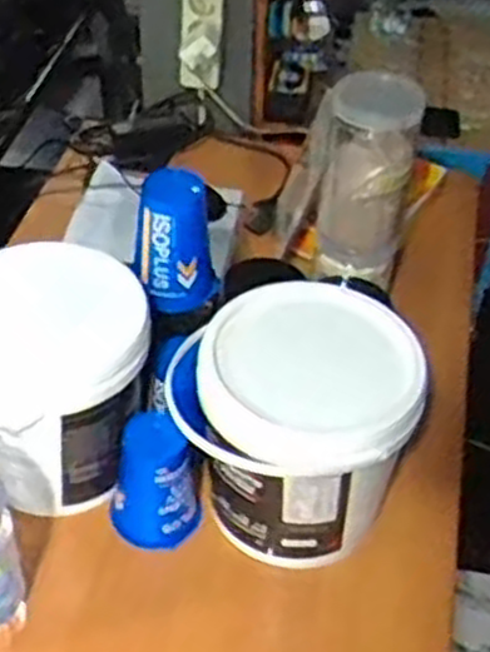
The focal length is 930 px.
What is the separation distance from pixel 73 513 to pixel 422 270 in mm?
856

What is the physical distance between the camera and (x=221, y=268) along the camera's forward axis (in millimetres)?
1318

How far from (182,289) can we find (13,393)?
21.0 centimetres

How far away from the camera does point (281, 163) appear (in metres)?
1.481

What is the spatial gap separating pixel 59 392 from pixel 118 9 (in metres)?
2.051

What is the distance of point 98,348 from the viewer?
81.5cm

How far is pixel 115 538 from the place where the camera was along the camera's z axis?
92.1 cm

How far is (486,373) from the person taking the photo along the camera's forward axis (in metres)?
1.848

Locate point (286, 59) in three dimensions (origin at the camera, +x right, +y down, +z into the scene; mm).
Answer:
(70, -467, 1658)

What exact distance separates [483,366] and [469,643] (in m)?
0.528

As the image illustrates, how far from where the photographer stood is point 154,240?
0.888m

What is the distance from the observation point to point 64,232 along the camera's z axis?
1372 millimetres

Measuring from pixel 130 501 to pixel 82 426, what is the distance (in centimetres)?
11.8

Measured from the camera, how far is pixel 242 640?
0.939 meters

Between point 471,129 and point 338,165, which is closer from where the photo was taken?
point 338,165

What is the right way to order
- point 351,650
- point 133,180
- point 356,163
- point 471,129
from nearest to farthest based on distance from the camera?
point 351,650, point 356,163, point 133,180, point 471,129

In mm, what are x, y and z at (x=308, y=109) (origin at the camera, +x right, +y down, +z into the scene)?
(110, -379, 1659)

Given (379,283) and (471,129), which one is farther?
(471,129)

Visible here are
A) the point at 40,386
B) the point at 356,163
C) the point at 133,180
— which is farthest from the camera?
the point at 133,180

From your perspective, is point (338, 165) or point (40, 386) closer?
point (40, 386)

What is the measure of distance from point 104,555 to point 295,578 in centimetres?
19.3

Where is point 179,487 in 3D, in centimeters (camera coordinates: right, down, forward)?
(-6.1, 15.1, 86.2)

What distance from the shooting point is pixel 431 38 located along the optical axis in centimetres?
204.1
